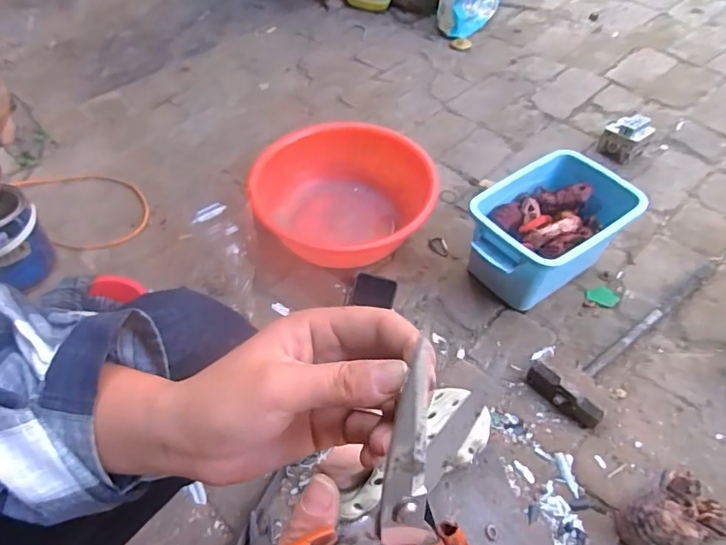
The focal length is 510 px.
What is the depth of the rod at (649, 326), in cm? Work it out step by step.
Edges: (586, 374), (717, 262)
True size ≈ 29.1 cm
Size in the image = sqrt((717 - 586)^2 + (374 - 262)^2) = 172 px
Distance = focal length * true size / size in the image = 510 * 29.1 / 172 = 86.3 cm
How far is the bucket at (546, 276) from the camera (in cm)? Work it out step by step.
Edges: (484, 287), (604, 167)
True size ≈ 30.1 cm
Size in the image = sqrt((604 - 484)^2 + (287 - 167)^2) = 170 px
Distance = focal length * true size / size in the image = 510 * 30.1 / 170 = 90.3 cm
